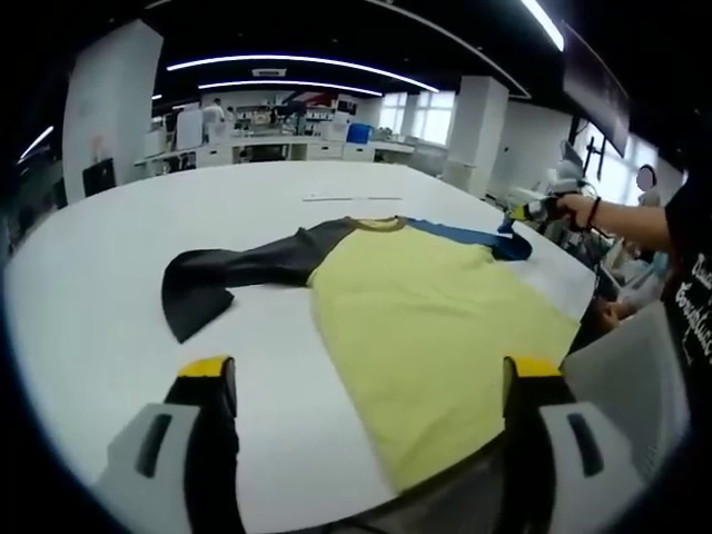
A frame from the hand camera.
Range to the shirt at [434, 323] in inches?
10.5 in
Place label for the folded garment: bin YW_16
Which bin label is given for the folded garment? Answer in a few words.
Bin YW_16
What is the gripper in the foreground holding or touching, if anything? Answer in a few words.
Nothing, its jaws are open
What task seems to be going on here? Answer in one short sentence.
Someone seems to be laying out or folding a long-sleeved top on a table.
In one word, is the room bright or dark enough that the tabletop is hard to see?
Bright
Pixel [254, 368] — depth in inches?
7.2 in
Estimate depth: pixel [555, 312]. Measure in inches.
12.1 in
